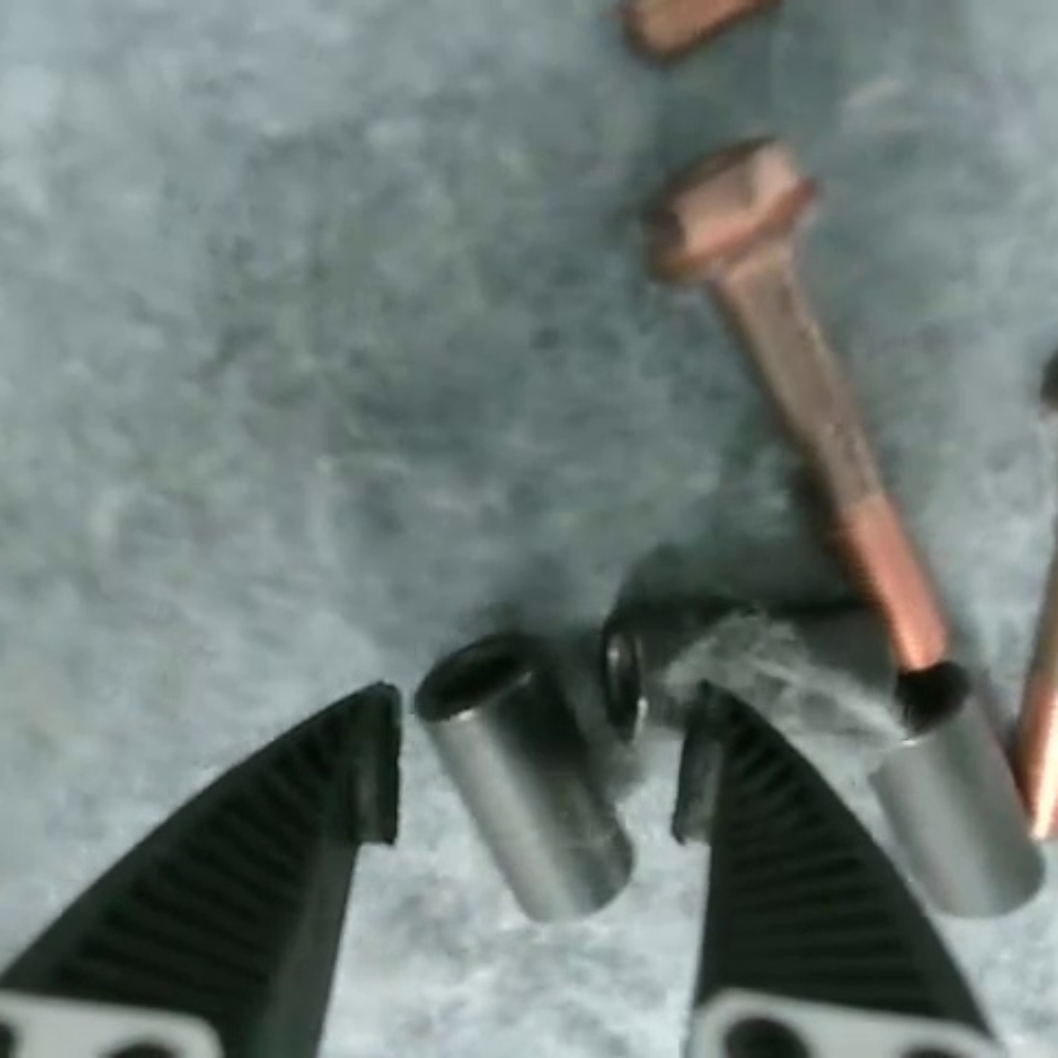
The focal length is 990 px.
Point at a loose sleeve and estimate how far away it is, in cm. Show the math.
Pixel: (521, 776)
Opposite edges: (468, 647), (599, 909)
Size in pixels = sqrt((599 - 468)**2 + (909 - 647)**2) = 293 px
Real size ~ 3.9 cm
Distance from the camera = focal length * real size / size in pixels = 990 * 3.9 / 293 = 13.2 cm
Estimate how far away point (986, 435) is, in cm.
12.4
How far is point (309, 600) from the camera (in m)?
0.119
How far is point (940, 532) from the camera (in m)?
0.128
